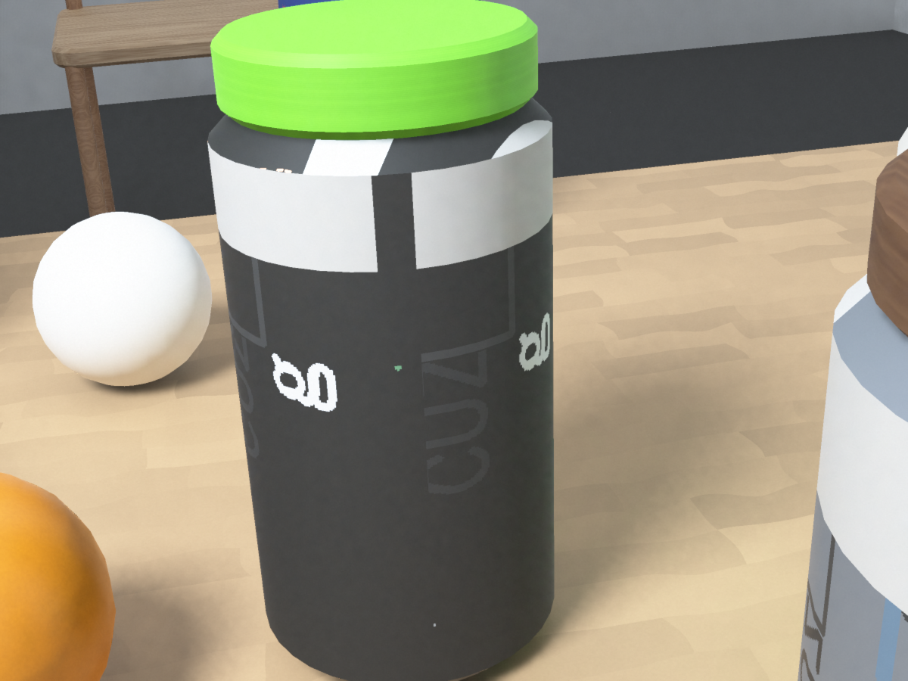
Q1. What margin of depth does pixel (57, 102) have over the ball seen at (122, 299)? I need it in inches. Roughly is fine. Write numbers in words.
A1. one hundred twenty-one inches

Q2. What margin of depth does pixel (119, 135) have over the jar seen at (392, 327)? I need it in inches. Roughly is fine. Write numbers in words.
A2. one hundred sixteen inches

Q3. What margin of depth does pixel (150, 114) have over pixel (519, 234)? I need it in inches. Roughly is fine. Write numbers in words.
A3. one hundred twenty-three inches

